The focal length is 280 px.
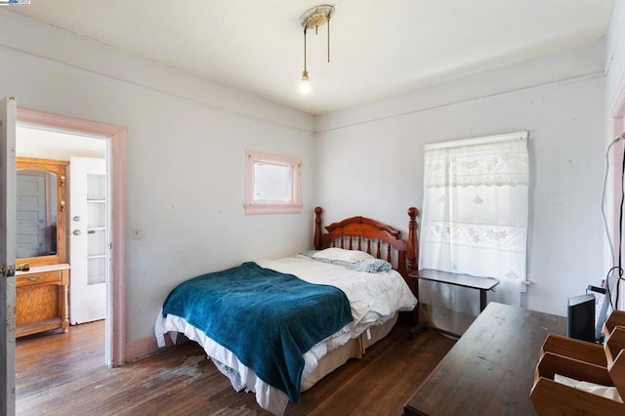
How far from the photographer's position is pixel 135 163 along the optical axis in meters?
2.54

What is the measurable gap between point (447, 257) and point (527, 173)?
107 centimetres

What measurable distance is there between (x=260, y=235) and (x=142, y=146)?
162cm

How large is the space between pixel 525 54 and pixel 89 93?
3.74 meters

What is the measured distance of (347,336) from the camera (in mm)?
2275

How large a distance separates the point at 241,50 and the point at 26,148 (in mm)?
2755

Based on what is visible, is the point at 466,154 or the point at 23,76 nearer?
the point at 23,76

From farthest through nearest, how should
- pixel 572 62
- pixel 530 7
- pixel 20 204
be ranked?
pixel 20 204, pixel 572 62, pixel 530 7

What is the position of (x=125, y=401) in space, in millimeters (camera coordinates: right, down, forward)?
(-1335, 1384, 1998)

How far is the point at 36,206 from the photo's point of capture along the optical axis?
3197 mm

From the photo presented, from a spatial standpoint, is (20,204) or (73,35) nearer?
(73,35)

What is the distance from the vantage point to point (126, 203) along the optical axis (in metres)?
2.49

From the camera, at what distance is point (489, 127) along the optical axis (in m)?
2.75

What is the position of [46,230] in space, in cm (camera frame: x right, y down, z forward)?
(-308, 27, 324)

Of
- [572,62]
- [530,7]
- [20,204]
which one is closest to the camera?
[530,7]

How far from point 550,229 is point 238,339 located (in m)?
2.74

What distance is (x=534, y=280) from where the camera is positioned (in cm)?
252

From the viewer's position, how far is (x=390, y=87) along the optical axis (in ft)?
10.5

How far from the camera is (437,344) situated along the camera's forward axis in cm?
280

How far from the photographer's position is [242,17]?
2.00 metres

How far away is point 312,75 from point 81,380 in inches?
133

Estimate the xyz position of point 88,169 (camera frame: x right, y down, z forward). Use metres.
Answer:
(-2.72, -0.47, 3.40)
